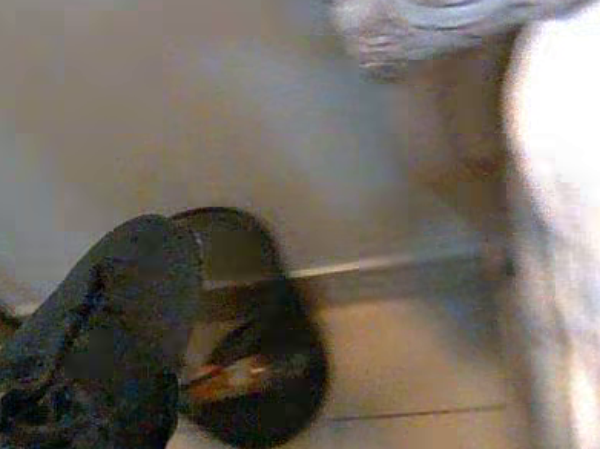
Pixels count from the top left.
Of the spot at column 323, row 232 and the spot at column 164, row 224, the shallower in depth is the spot at column 164, row 224.
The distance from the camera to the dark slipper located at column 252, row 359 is 89 centimeters.
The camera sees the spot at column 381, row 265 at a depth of 92 centimeters.
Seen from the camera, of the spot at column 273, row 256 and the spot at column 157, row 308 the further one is the spot at column 273, row 256.
